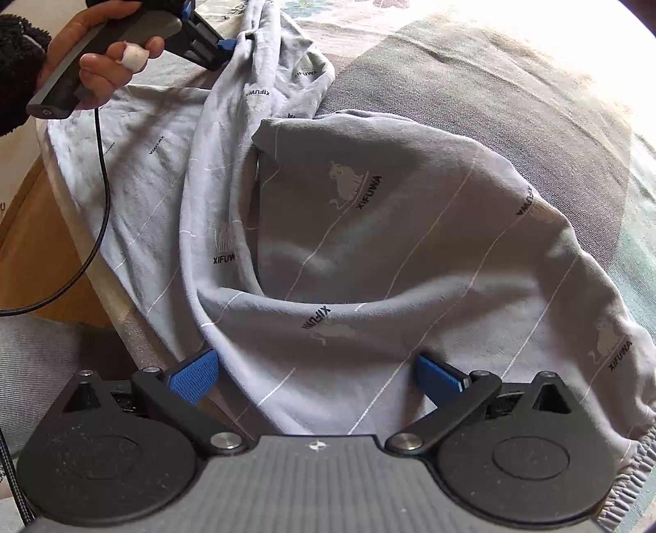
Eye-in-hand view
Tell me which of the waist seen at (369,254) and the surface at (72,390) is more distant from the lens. The waist seen at (369,254)
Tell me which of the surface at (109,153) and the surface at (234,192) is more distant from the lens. The surface at (109,153)
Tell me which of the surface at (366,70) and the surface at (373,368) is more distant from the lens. The surface at (366,70)
